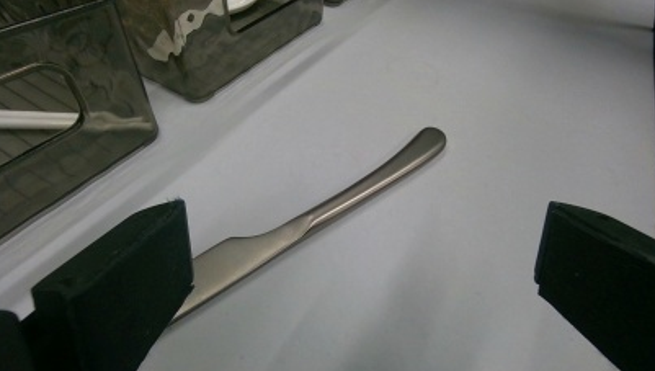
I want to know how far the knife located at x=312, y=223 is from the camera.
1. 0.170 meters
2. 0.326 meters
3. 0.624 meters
1

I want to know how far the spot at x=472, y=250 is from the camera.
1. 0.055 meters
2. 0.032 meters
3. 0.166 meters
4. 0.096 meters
3

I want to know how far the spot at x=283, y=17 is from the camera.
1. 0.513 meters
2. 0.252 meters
2

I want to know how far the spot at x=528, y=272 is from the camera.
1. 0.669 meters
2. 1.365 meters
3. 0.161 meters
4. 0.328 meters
3

